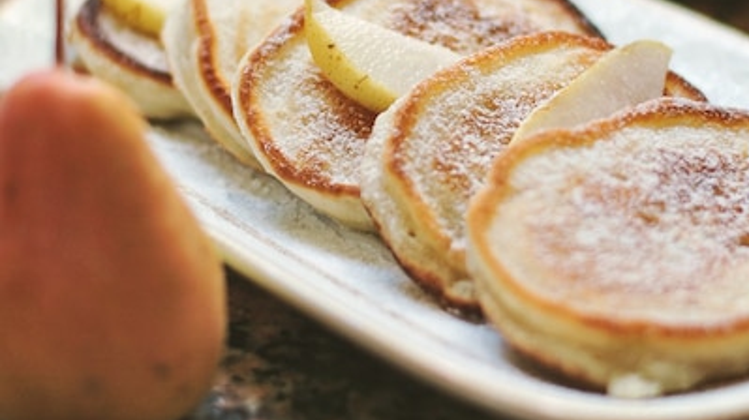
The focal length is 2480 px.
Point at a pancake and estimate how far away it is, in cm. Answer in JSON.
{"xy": [395, 2], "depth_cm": 58.0}
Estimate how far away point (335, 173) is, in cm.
54.0
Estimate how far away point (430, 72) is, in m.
0.549
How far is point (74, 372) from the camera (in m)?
0.482
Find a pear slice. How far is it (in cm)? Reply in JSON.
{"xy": [603, 89], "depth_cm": 54.0}
